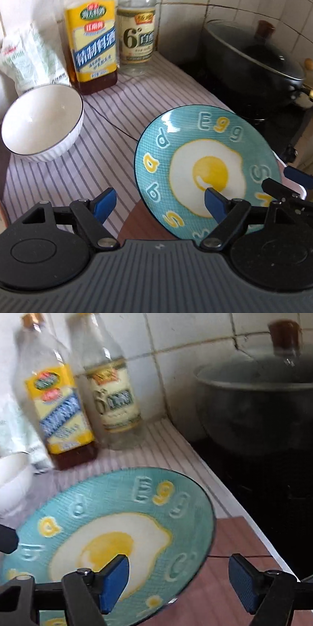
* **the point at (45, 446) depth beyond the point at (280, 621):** 378 mm
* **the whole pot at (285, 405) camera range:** 227 mm
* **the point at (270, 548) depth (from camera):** 197 mm
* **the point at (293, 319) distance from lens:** 445 mm
